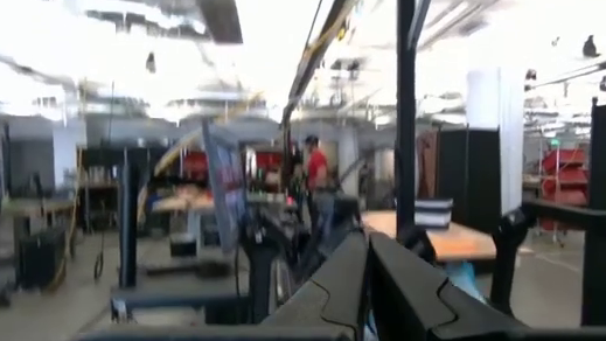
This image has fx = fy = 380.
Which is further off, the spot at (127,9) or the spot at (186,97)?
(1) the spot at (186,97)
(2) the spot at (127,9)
(1)
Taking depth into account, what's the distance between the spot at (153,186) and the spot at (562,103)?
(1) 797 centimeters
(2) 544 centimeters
(2)
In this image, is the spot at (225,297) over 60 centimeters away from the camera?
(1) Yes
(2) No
(1)
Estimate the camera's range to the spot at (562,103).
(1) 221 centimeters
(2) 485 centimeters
(2)
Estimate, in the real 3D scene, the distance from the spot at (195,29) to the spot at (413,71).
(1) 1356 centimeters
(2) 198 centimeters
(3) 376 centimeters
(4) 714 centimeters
(3)
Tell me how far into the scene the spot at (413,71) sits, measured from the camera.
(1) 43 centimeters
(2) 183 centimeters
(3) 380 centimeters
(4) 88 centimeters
(4)
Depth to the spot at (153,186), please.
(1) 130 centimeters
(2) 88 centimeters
(1)
